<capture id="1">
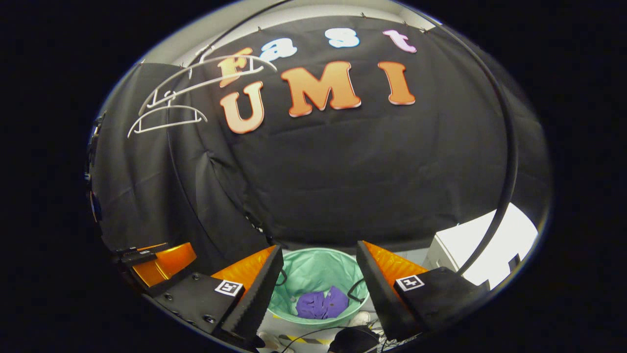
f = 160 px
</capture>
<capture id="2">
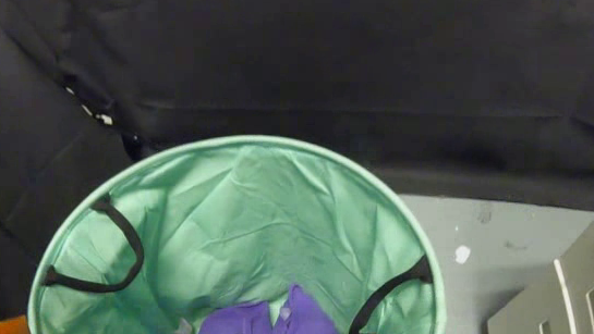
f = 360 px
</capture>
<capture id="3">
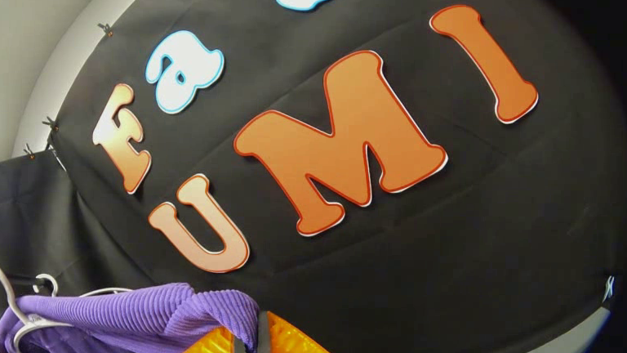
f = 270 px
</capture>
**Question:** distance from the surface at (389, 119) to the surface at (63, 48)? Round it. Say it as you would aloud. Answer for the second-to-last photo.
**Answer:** ninety-one centimetres

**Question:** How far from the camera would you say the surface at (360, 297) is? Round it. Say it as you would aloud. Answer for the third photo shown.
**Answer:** sixty-six centimetres

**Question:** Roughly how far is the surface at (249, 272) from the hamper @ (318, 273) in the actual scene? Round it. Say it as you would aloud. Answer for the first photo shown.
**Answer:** sixty-seven centimetres

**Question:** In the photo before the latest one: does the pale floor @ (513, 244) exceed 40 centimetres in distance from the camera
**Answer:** yes

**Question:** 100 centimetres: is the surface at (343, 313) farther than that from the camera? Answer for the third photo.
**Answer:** no

